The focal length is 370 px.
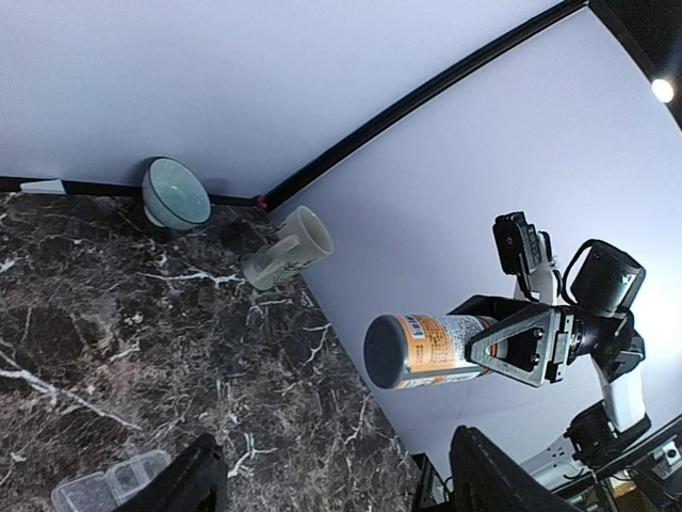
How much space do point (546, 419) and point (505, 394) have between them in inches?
4.88

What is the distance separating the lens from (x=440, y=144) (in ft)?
2.46

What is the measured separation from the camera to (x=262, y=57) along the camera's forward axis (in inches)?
16.06

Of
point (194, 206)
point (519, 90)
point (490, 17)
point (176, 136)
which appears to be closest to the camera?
point (176, 136)

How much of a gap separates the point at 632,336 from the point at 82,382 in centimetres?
55.7

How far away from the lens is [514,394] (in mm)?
707

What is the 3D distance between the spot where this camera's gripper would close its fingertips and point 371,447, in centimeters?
61.2

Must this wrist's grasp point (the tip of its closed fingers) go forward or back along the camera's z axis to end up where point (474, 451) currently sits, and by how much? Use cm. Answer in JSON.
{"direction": "back", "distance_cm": 1.7}

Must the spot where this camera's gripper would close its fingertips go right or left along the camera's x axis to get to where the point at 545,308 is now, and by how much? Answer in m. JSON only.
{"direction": "right", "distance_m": 0.164}

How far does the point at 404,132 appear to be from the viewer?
0.77 metres

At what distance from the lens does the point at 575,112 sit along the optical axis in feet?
2.06

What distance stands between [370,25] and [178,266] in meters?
0.43

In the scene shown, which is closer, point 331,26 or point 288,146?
point 331,26

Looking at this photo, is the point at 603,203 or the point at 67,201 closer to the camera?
the point at 67,201

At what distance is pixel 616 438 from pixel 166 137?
793 millimetres

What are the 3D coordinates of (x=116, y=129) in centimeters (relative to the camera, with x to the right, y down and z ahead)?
(-25.7, -15.2, 36.7)

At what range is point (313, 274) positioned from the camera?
2.808ft

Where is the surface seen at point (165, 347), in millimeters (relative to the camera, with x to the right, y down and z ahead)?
(-189, 102, 378)

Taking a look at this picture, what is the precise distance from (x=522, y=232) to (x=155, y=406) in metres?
0.39

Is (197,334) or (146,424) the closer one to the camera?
(146,424)

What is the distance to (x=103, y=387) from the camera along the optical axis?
28.4 centimetres

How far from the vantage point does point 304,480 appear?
0.43m

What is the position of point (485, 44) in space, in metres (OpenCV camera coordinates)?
(0.340, -0.471, 0.668)

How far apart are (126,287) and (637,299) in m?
0.93

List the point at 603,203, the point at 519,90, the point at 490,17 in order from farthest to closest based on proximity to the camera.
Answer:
the point at 519,90, the point at 603,203, the point at 490,17

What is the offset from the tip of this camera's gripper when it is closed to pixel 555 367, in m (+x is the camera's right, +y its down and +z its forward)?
(0.184, 0.038, 0.164)

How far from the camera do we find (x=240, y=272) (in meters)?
0.60
